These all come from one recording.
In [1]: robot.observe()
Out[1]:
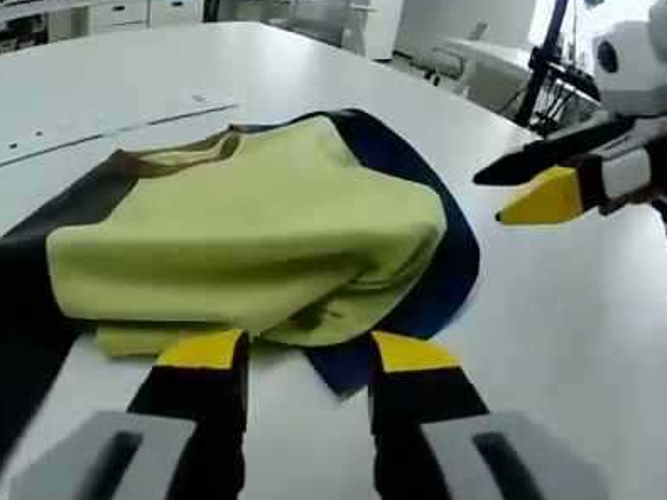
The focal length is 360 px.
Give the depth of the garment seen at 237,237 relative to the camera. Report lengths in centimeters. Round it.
15 cm
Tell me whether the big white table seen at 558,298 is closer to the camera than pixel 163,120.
yes
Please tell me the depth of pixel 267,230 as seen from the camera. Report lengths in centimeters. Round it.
16 cm
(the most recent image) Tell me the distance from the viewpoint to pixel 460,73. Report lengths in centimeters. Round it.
258 cm
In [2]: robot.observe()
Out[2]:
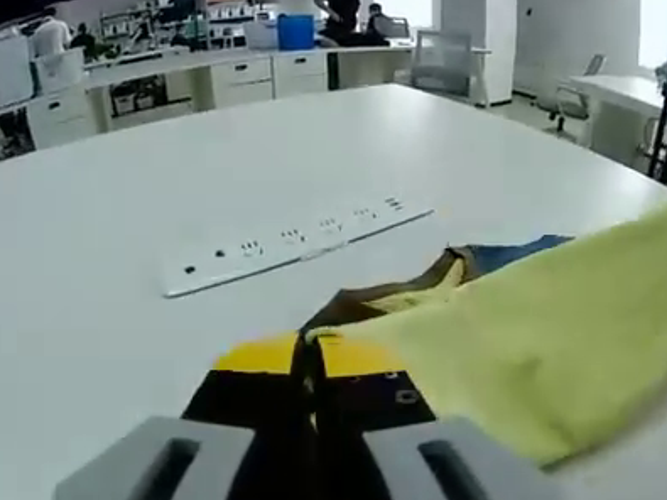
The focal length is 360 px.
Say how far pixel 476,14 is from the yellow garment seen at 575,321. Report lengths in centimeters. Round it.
444 cm
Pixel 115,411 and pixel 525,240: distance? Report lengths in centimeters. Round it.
39 cm
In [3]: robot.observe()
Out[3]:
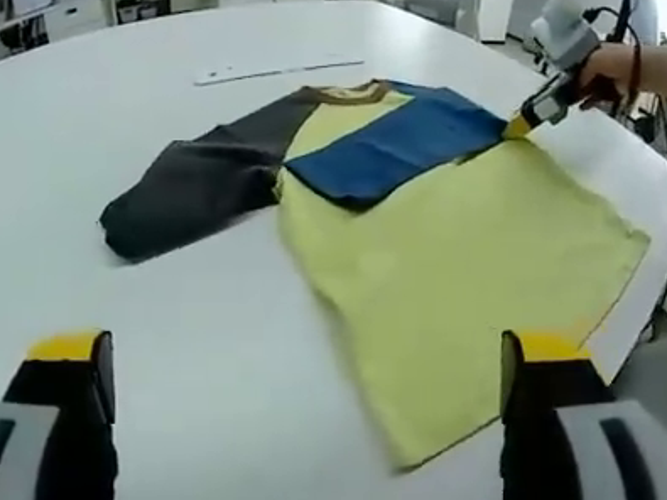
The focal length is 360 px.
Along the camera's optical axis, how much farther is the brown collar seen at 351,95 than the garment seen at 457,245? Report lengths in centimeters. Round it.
16 cm
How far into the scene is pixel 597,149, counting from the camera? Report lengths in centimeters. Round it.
44 cm
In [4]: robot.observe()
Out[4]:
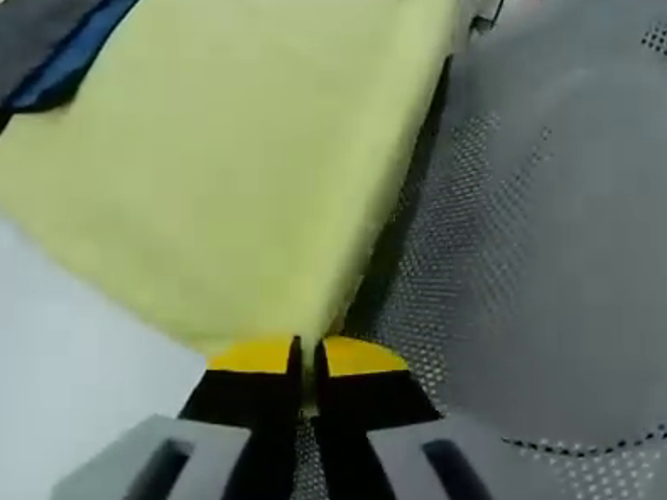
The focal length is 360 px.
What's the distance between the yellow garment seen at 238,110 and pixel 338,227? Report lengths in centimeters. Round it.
7 cm
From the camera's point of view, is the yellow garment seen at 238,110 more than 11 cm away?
yes
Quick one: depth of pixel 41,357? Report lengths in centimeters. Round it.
11 cm
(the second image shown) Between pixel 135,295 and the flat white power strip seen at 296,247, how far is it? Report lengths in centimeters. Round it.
15 cm
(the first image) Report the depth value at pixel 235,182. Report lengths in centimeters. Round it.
23 cm
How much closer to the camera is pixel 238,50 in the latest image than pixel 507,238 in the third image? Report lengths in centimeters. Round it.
14 cm
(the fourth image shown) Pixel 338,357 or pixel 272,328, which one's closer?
pixel 338,357
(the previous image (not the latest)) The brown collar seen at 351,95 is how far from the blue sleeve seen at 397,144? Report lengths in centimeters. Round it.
13 cm
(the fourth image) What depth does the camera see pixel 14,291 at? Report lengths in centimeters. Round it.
11 cm
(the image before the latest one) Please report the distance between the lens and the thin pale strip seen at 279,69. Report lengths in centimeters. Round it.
50 cm
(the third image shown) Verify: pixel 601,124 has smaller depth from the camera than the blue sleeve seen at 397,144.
no
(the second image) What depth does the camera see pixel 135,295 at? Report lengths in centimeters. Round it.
27 cm
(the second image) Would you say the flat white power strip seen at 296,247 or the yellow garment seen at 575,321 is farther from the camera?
the flat white power strip
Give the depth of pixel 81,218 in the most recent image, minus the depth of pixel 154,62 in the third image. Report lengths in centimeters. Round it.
-39 cm
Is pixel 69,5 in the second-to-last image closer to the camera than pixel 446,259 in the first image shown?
no
